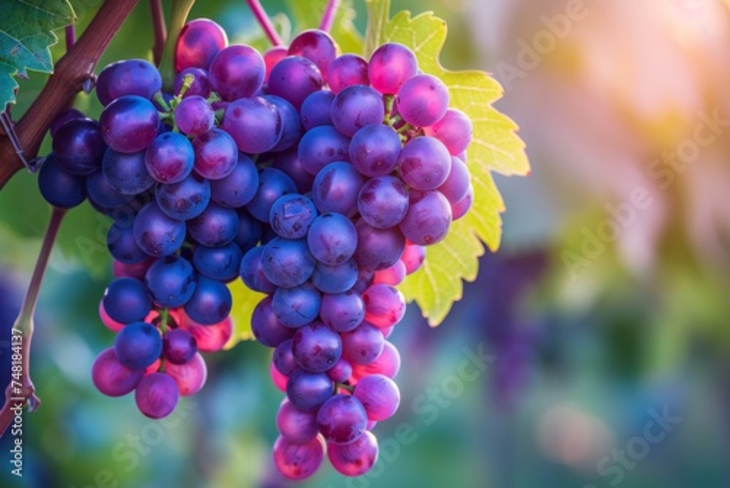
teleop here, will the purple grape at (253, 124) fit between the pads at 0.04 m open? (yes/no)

Yes

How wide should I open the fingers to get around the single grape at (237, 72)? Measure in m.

Approximately 0.018 m

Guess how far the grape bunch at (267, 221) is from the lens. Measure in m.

Approximately 0.450 m

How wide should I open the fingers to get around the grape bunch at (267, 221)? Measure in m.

Approximately 0.152 m

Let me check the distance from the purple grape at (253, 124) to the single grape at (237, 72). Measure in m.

Approximately 0.022 m

